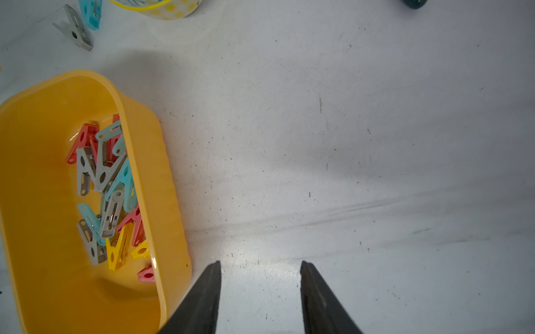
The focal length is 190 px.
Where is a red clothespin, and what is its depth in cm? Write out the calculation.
Position in the image: (90, 129)
Opposite edges: (69, 163), (93, 124)
Size in the image = √((93 - 69)² + (163 - 124)²) = 46 px
Real size ≈ 6.0 cm
Depth = focal length × real size / size in the image = 190 × 6.0 / 46 = 24.8 cm
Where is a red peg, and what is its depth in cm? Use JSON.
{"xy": [145, 275], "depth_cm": 21.7}
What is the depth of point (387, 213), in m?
0.18
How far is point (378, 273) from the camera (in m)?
0.18
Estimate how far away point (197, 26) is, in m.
0.21
